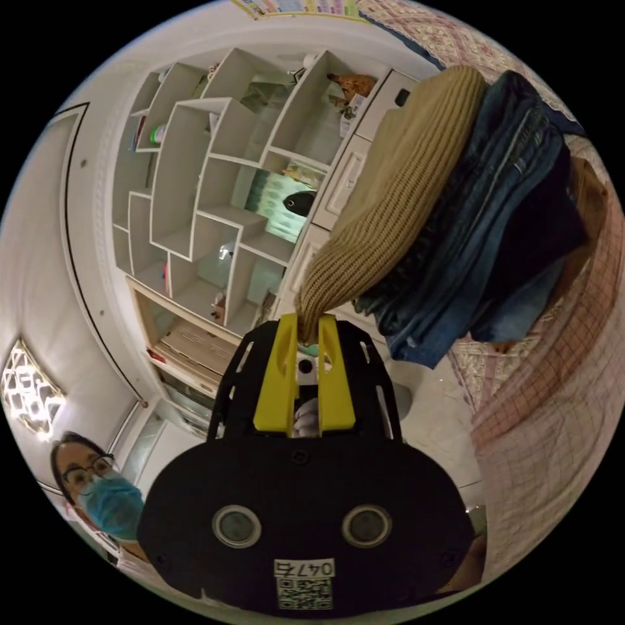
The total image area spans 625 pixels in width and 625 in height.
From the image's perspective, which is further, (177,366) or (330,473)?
(177,366)

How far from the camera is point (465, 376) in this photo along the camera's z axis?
0.299m

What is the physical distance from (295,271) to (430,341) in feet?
3.120

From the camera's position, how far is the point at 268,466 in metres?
0.042

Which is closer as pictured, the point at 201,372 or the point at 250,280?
the point at 250,280

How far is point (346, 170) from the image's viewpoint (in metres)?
0.710

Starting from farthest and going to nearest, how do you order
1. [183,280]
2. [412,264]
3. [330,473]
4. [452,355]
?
[183,280] → [452,355] → [412,264] → [330,473]

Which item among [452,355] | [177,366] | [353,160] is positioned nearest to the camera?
[452,355]

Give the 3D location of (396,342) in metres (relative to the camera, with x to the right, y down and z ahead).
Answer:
(0.119, 0.037, 0.248)

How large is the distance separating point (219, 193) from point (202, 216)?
22.2 cm

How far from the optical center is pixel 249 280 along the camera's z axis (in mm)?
1651

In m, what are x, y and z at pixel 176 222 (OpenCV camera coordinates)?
(-1.268, -0.863, 1.273)

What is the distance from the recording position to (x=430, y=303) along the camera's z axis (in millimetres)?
187

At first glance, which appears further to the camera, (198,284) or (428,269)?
(198,284)

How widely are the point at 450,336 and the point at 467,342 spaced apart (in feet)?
0.666

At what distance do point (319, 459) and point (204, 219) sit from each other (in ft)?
4.895

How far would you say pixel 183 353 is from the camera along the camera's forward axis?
7.580 ft

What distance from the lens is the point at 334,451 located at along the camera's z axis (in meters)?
0.046

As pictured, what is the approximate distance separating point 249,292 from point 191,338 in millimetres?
1555

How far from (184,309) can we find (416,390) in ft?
6.749

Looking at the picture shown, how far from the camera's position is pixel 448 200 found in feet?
0.410

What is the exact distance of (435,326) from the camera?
0.199 m

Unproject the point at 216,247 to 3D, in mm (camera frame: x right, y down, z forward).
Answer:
(-864, -619, 1427)
